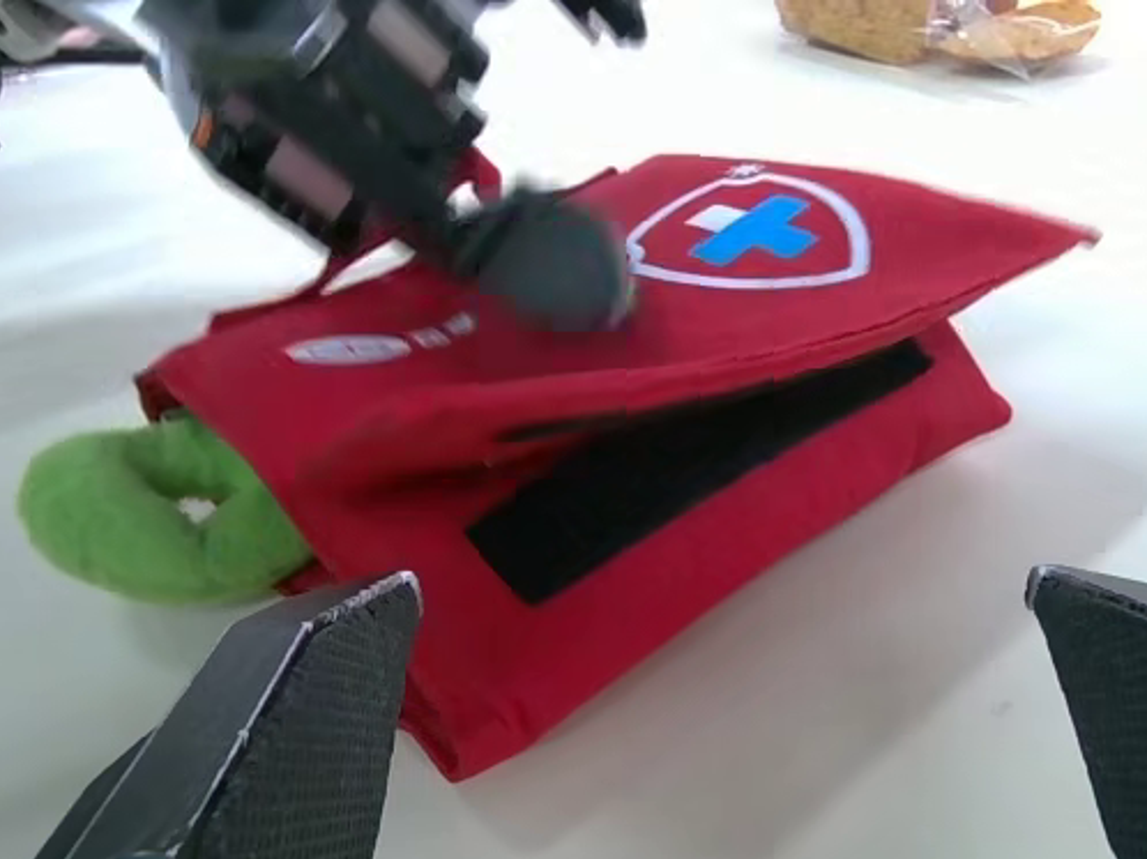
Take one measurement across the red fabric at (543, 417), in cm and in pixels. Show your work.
Actual span ≈ 18.3 cm
Endpoints: (292, 589), (890, 182)
Span in pixels = sqrt((890 - 292)^2 + (589 - 182)^2) = 723 px
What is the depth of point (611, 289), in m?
0.20
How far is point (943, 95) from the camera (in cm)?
49.5
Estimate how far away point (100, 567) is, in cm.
20.3
